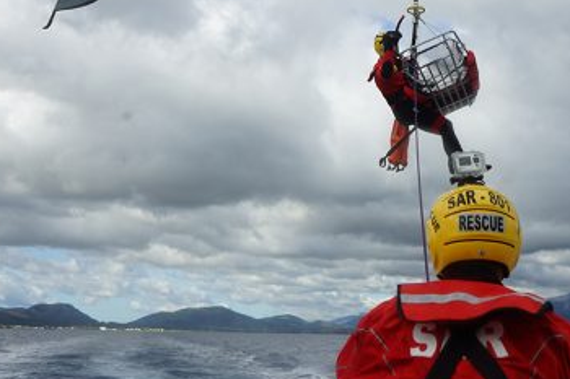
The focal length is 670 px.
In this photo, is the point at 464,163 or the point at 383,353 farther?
the point at 464,163

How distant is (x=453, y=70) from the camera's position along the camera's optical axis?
5.66 meters

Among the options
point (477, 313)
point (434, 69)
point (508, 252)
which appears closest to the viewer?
point (477, 313)

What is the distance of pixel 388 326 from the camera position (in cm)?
223

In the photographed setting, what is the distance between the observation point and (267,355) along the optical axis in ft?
134

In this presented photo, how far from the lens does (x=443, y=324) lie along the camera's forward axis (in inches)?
82.5

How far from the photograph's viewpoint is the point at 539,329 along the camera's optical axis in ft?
6.94

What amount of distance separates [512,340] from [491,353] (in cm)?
8

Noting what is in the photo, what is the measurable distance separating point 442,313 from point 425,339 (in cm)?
13

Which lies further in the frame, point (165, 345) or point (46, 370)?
point (165, 345)

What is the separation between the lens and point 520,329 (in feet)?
6.93

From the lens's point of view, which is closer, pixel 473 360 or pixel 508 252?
pixel 473 360

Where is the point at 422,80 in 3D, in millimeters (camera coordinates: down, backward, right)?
(-962, -5812, 1219)

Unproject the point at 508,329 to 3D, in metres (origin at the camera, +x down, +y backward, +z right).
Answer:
(0.44, -2.11, 0.71)

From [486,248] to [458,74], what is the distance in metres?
3.55

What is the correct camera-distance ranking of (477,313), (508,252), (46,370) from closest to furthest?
(477,313), (508,252), (46,370)

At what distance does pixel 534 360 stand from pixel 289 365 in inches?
1274

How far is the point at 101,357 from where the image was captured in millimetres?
31928

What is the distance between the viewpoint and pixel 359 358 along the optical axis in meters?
2.28

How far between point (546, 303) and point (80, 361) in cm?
2992

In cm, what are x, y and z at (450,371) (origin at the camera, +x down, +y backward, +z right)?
(55, -206, 50)

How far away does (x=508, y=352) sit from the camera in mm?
2072

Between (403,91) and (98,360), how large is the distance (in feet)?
88.4
